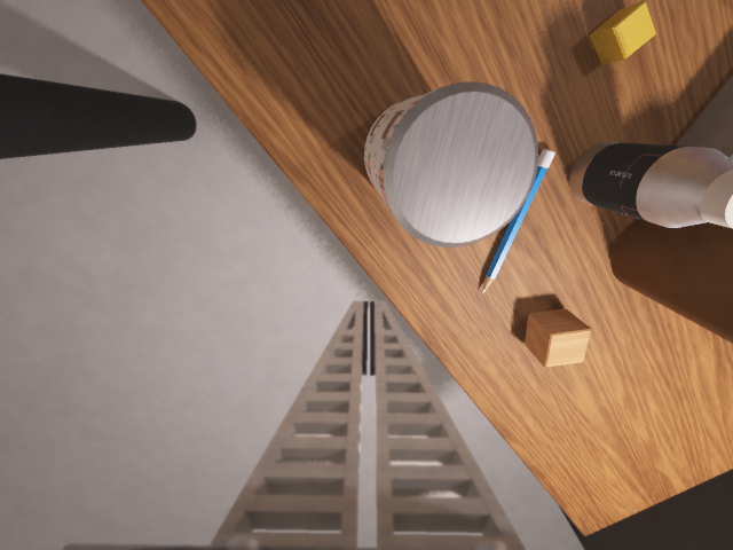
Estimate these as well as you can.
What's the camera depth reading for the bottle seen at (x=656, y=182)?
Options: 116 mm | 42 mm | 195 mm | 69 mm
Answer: 195 mm
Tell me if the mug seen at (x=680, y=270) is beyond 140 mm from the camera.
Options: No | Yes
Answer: Yes
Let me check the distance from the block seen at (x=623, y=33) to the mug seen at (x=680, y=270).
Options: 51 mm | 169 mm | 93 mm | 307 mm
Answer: 169 mm
